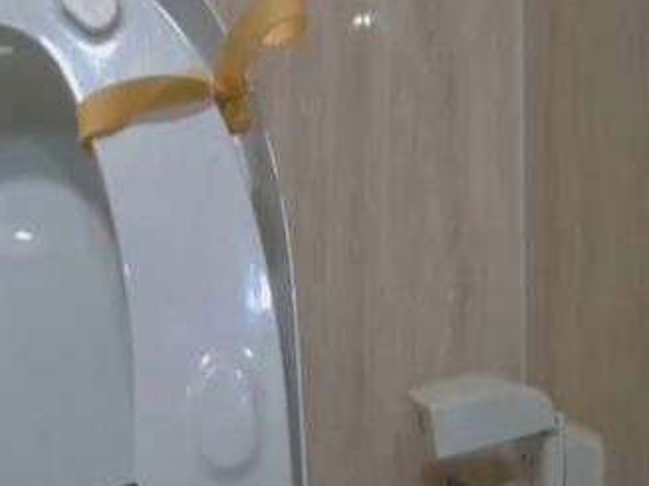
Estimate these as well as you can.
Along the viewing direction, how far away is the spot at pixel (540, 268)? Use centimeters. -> ~69.5 cm
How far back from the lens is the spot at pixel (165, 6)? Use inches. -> ~16.3 in
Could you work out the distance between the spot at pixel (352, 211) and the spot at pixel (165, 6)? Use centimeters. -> ~31.3 cm
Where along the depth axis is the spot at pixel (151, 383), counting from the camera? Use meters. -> ~0.318 m
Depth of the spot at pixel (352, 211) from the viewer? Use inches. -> ~26.9 in
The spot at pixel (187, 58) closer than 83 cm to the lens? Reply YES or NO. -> YES
